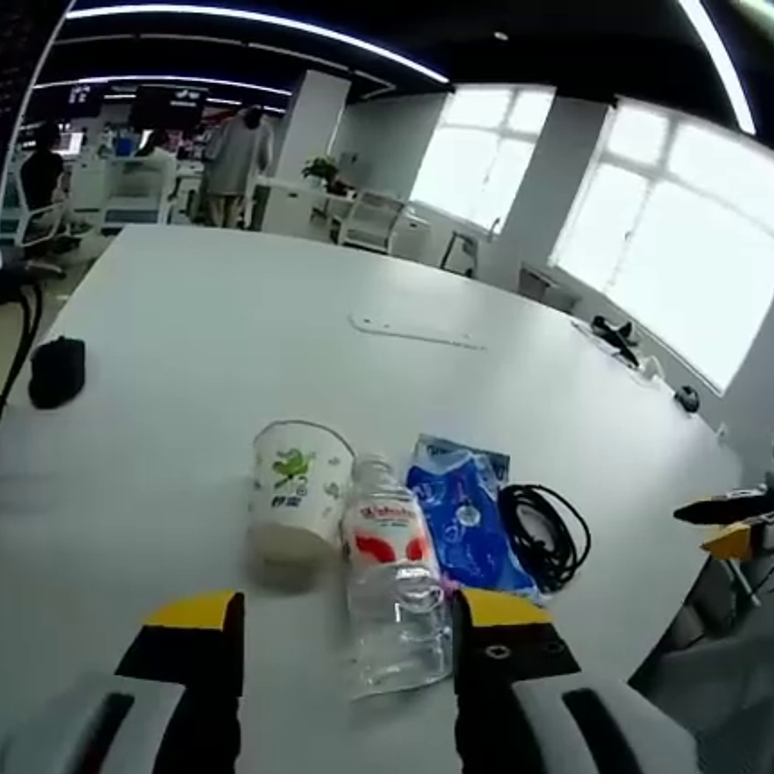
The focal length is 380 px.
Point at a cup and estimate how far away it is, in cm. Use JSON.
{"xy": [304, 462], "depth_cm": 23.2}
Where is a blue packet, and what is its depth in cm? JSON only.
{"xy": [455, 485], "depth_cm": 30.3}
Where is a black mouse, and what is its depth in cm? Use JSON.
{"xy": [60, 360], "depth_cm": 27.5}
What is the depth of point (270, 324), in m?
0.502
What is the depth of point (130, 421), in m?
0.290
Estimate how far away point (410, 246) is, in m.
3.334
